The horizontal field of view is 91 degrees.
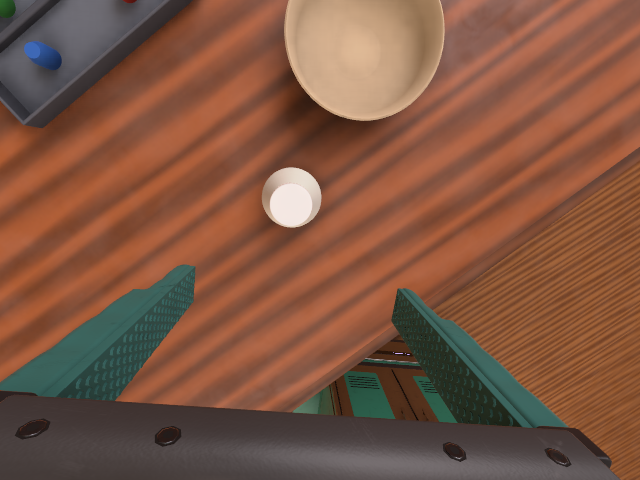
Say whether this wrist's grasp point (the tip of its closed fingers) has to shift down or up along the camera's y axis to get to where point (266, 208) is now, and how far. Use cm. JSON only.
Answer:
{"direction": "up", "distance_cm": 6.3}

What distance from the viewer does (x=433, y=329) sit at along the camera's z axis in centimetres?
15.5

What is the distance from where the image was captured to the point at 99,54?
0.279m

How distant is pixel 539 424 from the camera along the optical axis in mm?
95

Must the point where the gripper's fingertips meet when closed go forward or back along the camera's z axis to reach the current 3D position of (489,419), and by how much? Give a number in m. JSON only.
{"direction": "back", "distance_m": 0.096}

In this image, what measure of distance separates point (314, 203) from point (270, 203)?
50 millimetres

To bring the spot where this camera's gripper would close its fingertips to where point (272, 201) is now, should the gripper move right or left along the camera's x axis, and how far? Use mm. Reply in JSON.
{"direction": "left", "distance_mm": 20}

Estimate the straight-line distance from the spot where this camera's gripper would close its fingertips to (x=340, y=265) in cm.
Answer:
14.0

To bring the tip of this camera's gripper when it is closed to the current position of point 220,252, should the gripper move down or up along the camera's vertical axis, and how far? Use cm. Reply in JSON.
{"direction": "up", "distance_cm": 2.2}

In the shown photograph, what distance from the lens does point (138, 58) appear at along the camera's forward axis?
0.933ft

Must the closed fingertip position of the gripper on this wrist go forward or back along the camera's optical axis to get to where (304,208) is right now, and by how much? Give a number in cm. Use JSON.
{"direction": "forward", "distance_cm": 2.9}

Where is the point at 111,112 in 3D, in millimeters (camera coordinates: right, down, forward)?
(-192, -117, 292)

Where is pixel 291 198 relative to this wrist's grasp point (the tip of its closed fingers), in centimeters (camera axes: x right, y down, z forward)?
(-0.6, -6.6, 2.7)

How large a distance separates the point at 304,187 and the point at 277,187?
0.085 ft

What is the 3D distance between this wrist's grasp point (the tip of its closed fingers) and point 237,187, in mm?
156

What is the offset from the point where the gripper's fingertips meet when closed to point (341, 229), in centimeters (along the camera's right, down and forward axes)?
(3.7, -4.6, 12.7)

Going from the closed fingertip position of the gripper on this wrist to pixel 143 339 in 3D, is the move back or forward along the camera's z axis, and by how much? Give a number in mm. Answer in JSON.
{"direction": "back", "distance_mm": 74}

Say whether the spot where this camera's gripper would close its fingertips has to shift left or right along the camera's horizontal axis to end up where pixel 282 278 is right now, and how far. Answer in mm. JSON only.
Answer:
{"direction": "left", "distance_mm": 26}

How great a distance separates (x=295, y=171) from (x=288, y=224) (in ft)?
0.215

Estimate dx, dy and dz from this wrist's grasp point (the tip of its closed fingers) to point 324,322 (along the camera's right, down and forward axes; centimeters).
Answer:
(1.9, 5.6, 14.8)
